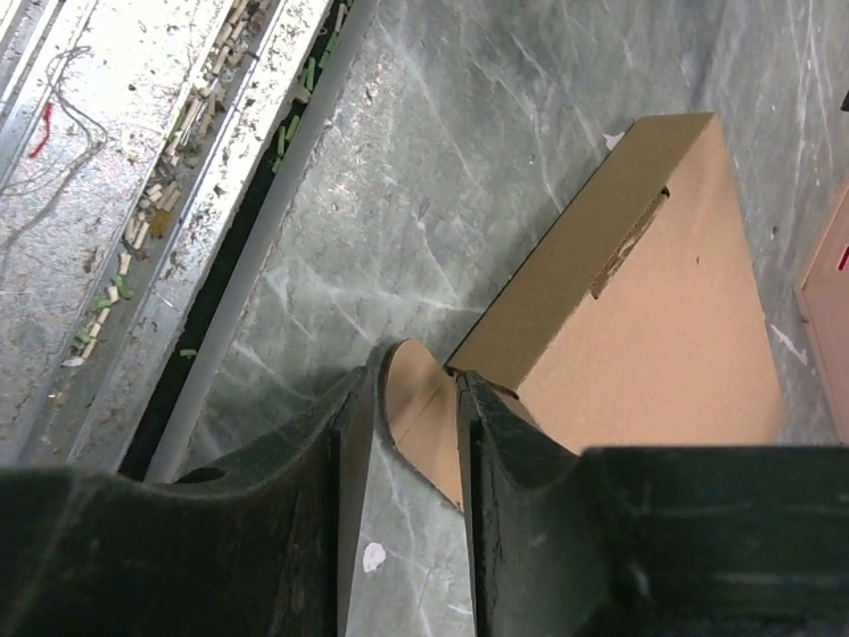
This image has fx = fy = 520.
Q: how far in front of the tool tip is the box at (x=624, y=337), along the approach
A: 2.3 centimeters
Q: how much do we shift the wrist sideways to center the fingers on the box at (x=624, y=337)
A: right by 6.6 centimeters
